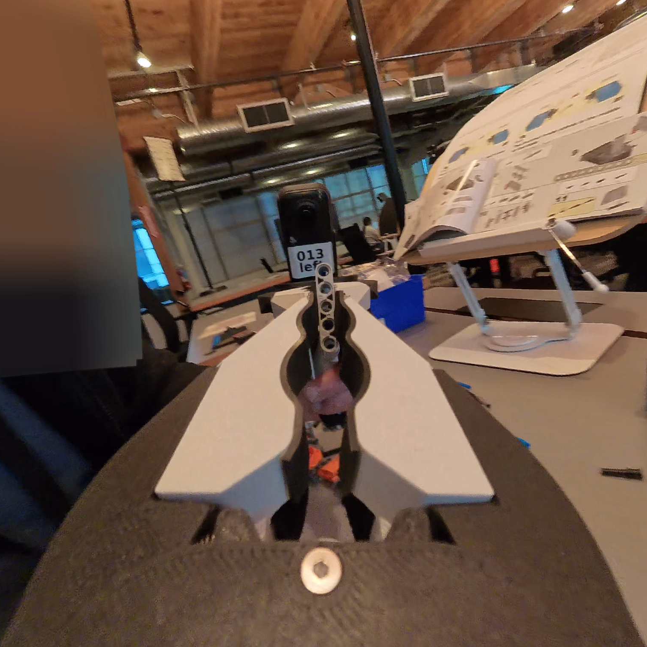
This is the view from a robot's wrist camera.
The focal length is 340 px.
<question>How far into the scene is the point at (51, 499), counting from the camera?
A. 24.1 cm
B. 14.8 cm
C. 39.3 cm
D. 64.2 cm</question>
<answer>A</answer>
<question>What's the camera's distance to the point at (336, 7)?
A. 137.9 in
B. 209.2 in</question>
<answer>A</answer>
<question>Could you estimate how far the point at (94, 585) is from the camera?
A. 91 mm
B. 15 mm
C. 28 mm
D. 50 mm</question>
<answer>D</answer>
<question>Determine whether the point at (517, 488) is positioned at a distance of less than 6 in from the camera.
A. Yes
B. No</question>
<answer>A</answer>
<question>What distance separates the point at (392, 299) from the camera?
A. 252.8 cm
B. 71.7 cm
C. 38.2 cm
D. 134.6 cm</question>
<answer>B</answer>
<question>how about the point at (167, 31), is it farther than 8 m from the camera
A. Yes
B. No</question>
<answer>B</answer>
